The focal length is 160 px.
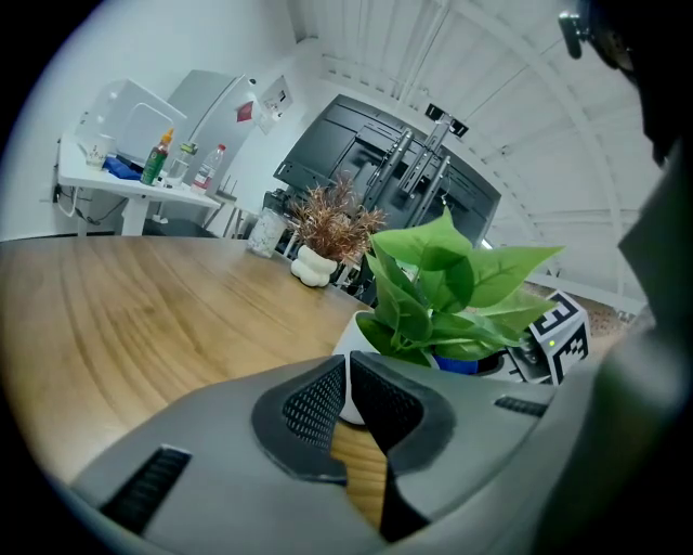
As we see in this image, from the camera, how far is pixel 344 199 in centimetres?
36.3

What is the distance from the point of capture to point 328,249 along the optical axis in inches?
15.33

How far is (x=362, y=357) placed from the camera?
96 millimetres

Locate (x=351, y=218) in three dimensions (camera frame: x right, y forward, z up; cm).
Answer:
(0.8, 36.7, 13.4)

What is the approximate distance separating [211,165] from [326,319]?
2.485 feet

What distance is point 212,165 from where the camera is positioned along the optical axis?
476 mm

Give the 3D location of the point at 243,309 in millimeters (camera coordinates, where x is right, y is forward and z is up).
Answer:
(-135, 188, -43)

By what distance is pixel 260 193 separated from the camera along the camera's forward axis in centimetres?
213.9

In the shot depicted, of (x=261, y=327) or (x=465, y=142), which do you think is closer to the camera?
(x=261, y=327)

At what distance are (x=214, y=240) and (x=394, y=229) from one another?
0.704m

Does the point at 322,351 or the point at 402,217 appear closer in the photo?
the point at 322,351

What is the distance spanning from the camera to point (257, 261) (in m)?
0.350

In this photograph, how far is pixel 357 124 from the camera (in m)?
0.717

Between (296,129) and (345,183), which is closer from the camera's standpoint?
(345,183)

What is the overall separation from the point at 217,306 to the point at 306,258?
0.245 m

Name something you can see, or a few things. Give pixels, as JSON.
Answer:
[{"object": "flower pot", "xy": [353, 333]}]

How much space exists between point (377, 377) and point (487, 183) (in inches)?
49.18

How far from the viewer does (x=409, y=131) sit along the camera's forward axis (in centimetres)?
59.9
